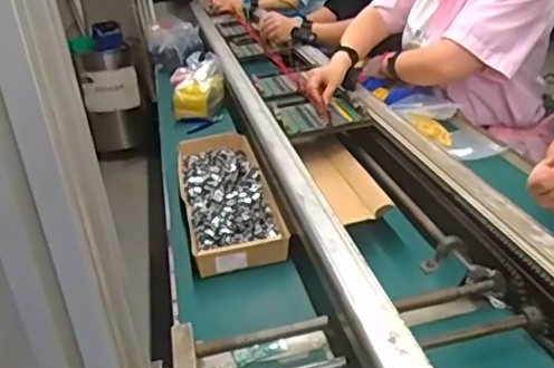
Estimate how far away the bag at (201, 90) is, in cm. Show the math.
Endpoints: (197, 52), (197, 119)
Actual size ~ 19.6 cm
Size in pixels = 119 - 52 = 67 px
Focal length ~ 630 px
Distance = focal length * actual size / size in pixels = 630 * 19.6 / 67 = 184.3 cm
